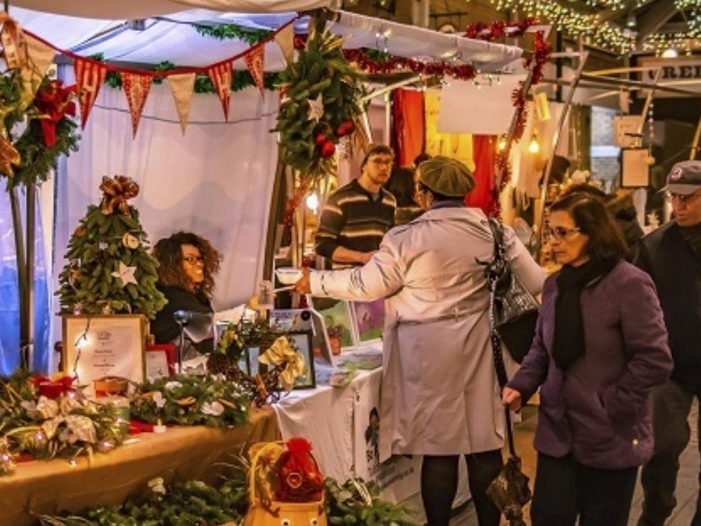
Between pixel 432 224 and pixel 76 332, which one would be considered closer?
pixel 76 332

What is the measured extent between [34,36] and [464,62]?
3.90 m

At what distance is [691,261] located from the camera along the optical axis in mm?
5043

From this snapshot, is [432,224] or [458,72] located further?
[458,72]

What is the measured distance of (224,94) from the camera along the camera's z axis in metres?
4.84

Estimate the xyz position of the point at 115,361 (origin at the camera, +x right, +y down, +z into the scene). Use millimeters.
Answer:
(-809, 340, 4141)

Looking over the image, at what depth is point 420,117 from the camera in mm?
9071

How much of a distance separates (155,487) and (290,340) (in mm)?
1153

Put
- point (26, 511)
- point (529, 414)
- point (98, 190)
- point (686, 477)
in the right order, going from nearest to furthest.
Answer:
point (26, 511) < point (98, 190) < point (686, 477) < point (529, 414)

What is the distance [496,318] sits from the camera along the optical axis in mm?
5132

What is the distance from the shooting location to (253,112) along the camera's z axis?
601 centimetres

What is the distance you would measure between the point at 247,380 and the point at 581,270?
1.22 meters

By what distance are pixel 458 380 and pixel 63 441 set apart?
214cm

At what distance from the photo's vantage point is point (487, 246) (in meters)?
5.11

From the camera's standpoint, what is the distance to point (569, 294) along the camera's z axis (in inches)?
163

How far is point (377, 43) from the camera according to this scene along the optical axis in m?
6.06

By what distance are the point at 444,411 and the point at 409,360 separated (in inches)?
10.1

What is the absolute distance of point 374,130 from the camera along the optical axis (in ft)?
29.0

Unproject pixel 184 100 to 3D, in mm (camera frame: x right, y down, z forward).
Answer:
(-667, -654, 4854)

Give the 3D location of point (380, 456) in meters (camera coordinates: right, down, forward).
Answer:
(0.13, 0.85, 5.32)

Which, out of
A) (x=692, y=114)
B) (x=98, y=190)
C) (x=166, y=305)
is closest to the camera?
(x=166, y=305)

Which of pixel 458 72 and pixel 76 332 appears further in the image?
pixel 458 72

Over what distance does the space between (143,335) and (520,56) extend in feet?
14.6
